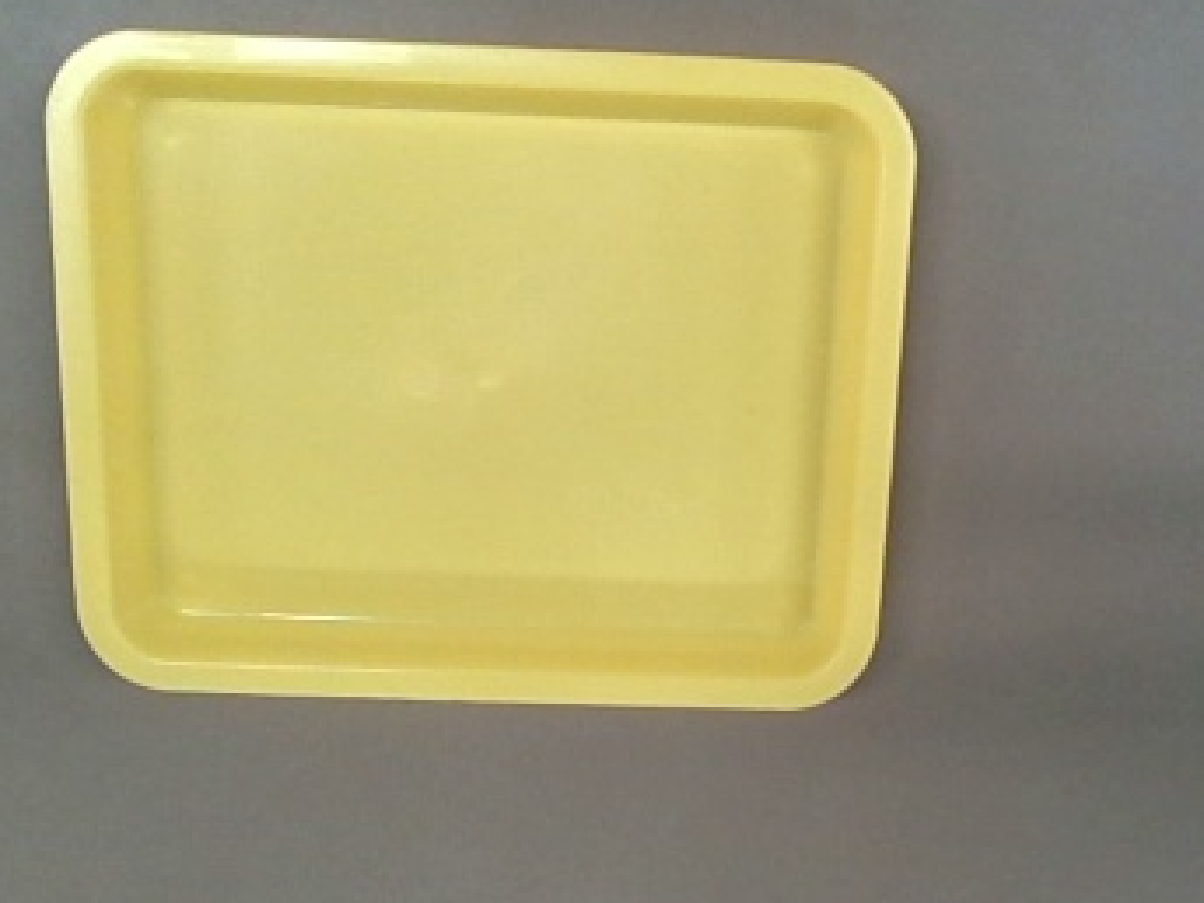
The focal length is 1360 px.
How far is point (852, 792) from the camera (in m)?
0.62
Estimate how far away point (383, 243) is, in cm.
55.5
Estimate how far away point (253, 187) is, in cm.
54.8
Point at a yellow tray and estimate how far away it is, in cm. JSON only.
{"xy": [481, 362], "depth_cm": 56.8}
